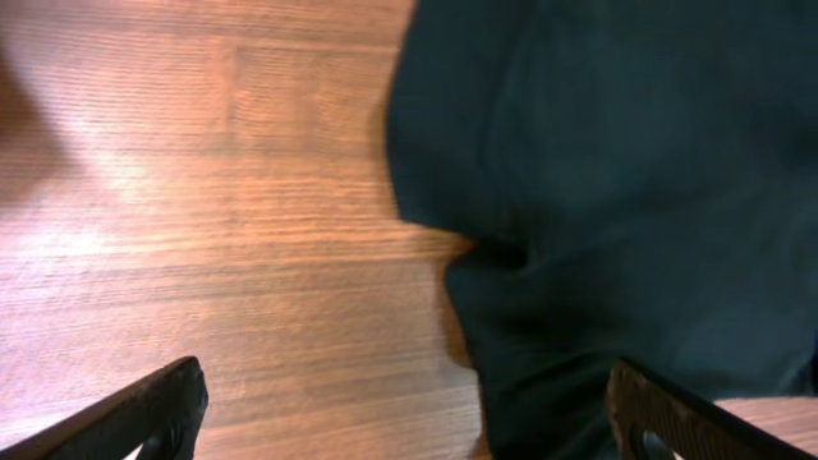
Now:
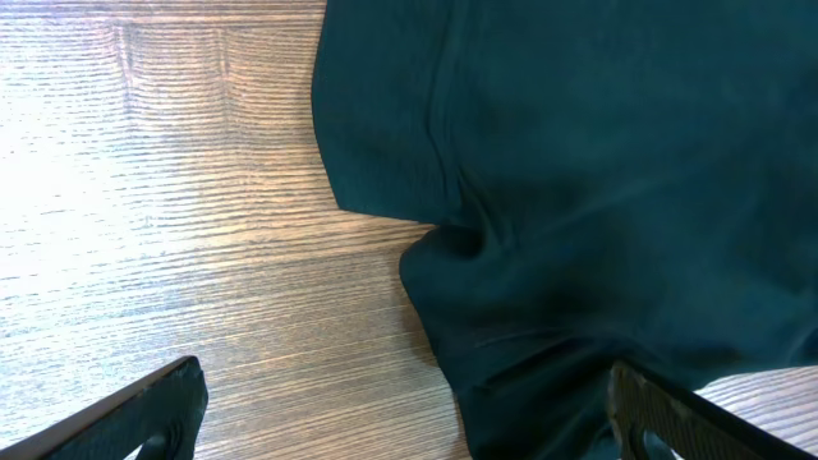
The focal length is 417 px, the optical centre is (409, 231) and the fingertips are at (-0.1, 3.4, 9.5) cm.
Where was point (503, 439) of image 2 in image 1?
[522, 440]
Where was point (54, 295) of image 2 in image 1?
[146, 277]
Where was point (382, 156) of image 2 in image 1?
[440, 175]
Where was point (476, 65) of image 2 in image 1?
[527, 103]
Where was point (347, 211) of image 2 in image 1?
[404, 221]
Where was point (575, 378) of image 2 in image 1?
[590, 390]
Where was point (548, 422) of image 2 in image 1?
[563, 428]
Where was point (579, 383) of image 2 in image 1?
[596, 393]
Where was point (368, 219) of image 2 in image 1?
[423, 229]
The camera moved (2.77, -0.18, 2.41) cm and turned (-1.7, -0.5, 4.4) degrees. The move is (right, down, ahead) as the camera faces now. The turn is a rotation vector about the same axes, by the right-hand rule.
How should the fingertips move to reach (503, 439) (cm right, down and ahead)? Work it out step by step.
In image 1: (522, 440)
Lens distortion: small
Corrected for the turn = (522, 440) rotated by (1.7, 0.5, -4.4) degrees = (539, 416)
Parallax in x = 539 - 503 = 36 px
Pixels from centre = 539 - 409 = 130 px
Depth = (focal length * move right - pixels from centre * move ahead) / parallax = (417 * 2.77 - 130 * 2.41) / 36 = (1155.09 - 313.3) / 36 = 841.79 / 36 = 23.4 cm
Right of the camera ~ 5.3 cm
Down from the camera ~ 11.8 cm
Offset = (right, down, depth) - fingertips = (5.3, 11.8, 23.4) - (-0.1, 3.4, 9.5) = (5.4, 8.4, 13.9) cm
Would closing now pinch that exact spot? no
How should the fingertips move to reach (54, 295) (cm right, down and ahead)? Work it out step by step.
In image 1: (146, 277)
Lens distortion: small
Corrected for the turn = (146, 277) rotated by (1.7, 0.5, -4.4) degrees = (156, 284)
Parallax in x = 156 - 54 = 102 px
Pixels from centre = 156 - 409 = -253 px
Depth = (focal length * move right - pixels from centre * move ahead) / parallax = (417 * 2.77 - (-253) * 2.41) / 102 = (1155.09 - (-609.73)) / 102 = 1764.82 / 102 = 17.3 cm
Right of the camera ~ -15.0 cm
Down from the camera ~ 2.7 cm
Offset = (right, down, depth) - fingertips = (-15.0, 2.7, 17.3) - (-0.1, 3.4, 9.5) = (-14.9, -0.7, 7.8) cm
Would closing now pinch that exact spot? no
